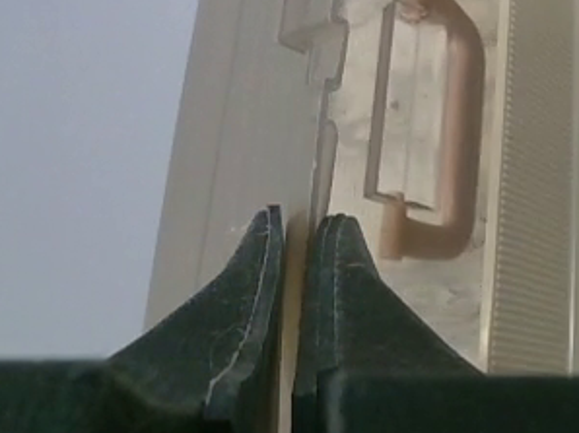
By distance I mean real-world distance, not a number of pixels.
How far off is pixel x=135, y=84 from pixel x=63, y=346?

The real-world distance between pixel x=63, y=346 and pixel x=135, y=84 is approximately 0.20 meters.

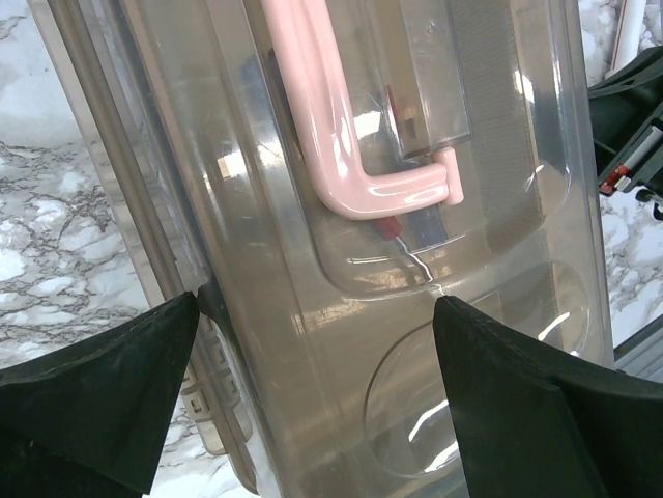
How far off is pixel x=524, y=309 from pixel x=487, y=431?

The real-world distance between pixel x=487, y=431 and pixel x=524, y=309 is approximately 0.10 meters.

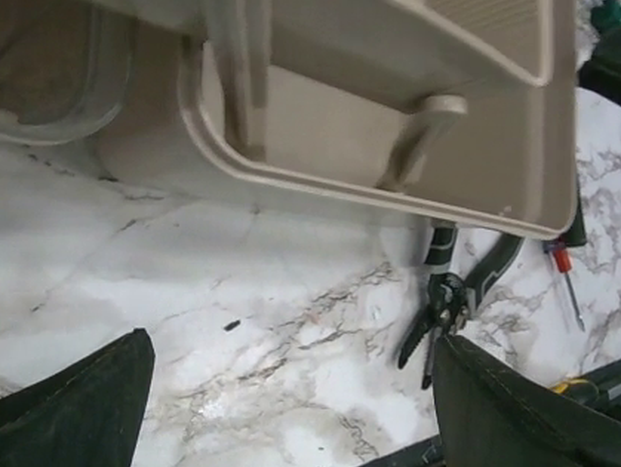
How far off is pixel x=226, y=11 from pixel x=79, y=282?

The real-world distance between pixel x=79, y=282 and pixel x=226, y=11 is approximately 0.16 meters.

